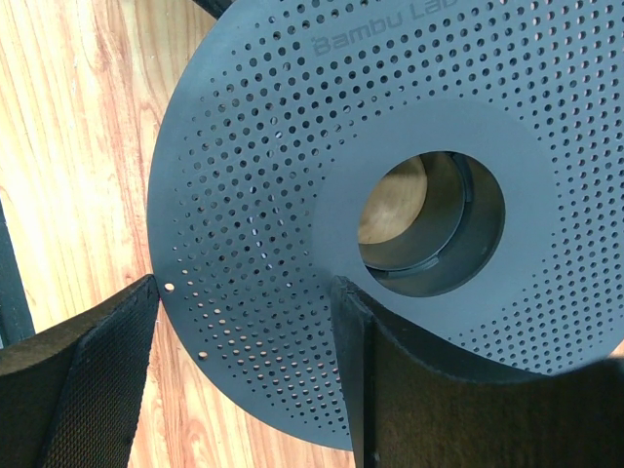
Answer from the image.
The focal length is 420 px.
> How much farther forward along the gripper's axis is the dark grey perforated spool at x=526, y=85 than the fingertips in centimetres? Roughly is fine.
Around 4 centimetres.
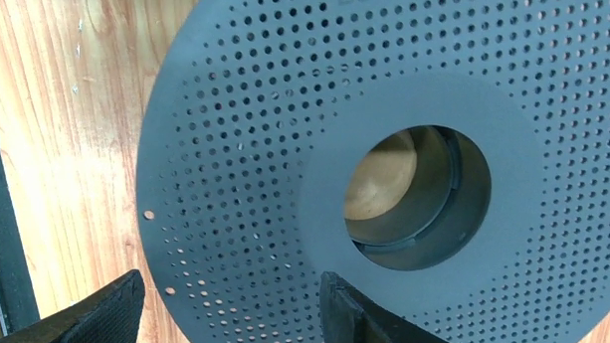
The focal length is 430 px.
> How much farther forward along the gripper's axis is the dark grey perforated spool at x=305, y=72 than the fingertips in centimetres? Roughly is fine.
Around 4 centimetres.
